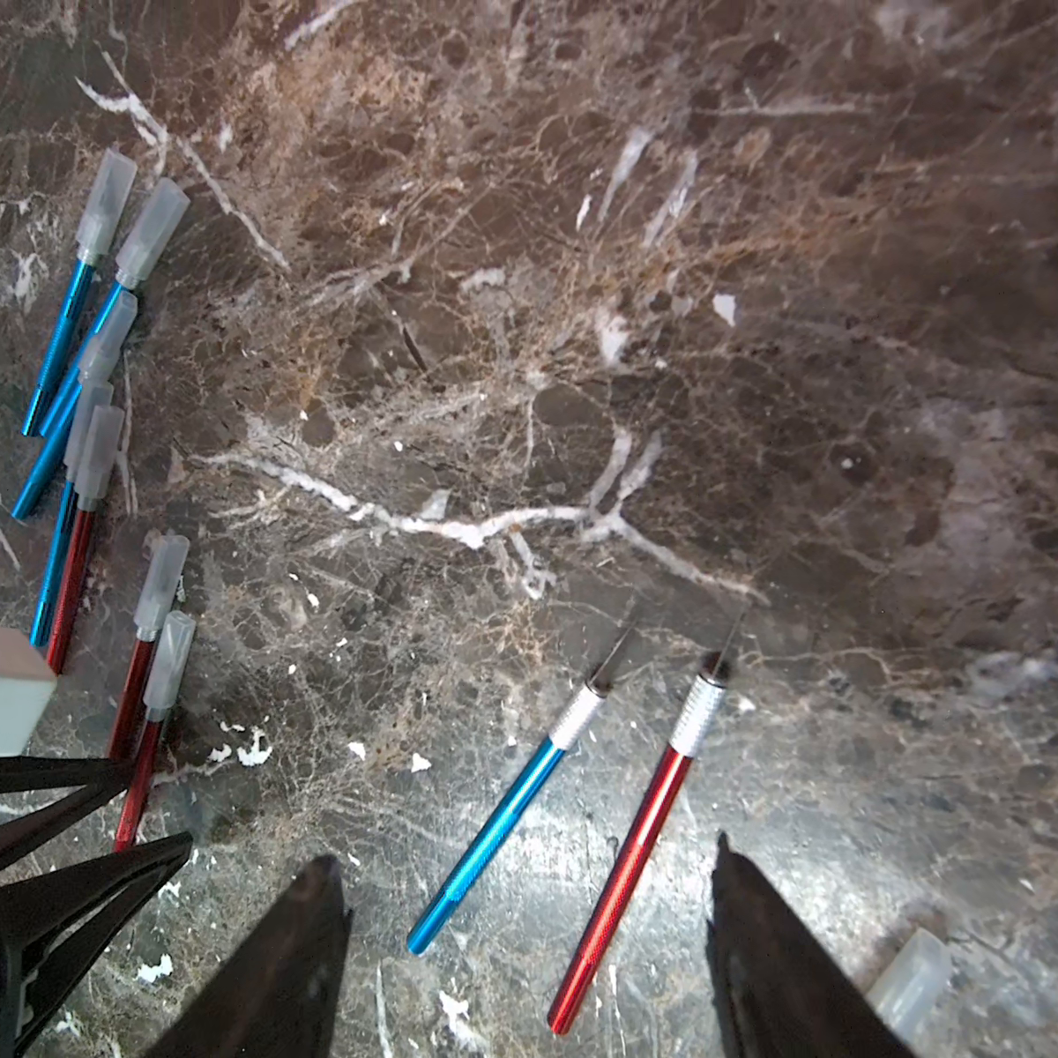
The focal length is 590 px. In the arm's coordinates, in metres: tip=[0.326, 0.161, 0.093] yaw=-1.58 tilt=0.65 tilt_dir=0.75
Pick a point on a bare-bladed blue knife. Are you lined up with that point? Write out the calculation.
Bare-bladed blue knife: pixel (488, 834)
Spot straight below the gripper: (660, 734)
Offset right in the image ~ -0.054 m
Offset up in the image ~ -0.036 m
Image right, in the arm's axes = (cos(yaw), sin(yaw)) = (cos(-1.58), sin(-1.58)) = (-0.009, -1.000)
Image up, in the arm's axes = (-sin(yaw), cos(yaw)) = (1.000, -0.009)
Move = offset right * image right + offset up * image up = -0.054 * (-0.009, -1.000) + (-0.036) * (1.000, -0.009) = (-0.036, 0.054) m
Target = tip + move = (0.326, 0.161) + (-0.036, 0.054) = (0.290, 0.215) m
Length of the move = sqrt((-0.036)**2 + 0.054**2) = 0.065 m
Lined up (within 0.02 m)? 0.065 >= 0.02, so no
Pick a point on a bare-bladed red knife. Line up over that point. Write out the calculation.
Bare-bladed red knife: pixel (637, 843)
Spot straight below the gripper: (660, 734)
Offset right in the image ~ -0.005 m
Offset up in the image ~ -0.027 m
Image right, in the arm's axes = (cos(yaw), sin(yaw)) = (cos(-1.58), sin(-1.58)) = (-0.009, -1.000)
Image up, in the arm's axes = (-sin(yaw), cos(yaw)) = (1.000, -0.009)
Move = offset right * image right + offset up * image up = -0.005 * (-0.009, -1.000) + (-0.027) * (1.000, -0.009) = (-0.027, 0.005) m
Target = tip + move = (0.326, 0.161) + (-0.027, 0.005) = (0.299, 0.166) m
Length of the move = sqrt((-0.027)**2 + 0.005**2) = 0.027 m
Lined up to begin with (within 0.02 m)? 0.027 >= 0.02, so no
